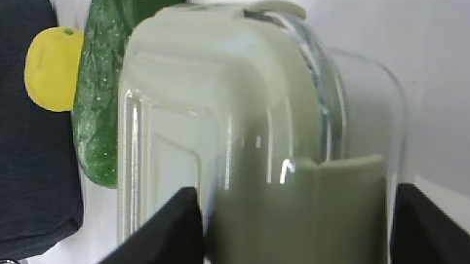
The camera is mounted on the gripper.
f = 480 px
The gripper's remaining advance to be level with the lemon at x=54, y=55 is 0.245 metres.
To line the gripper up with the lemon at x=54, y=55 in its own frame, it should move 0.170 metres left and 0.031 metres down.
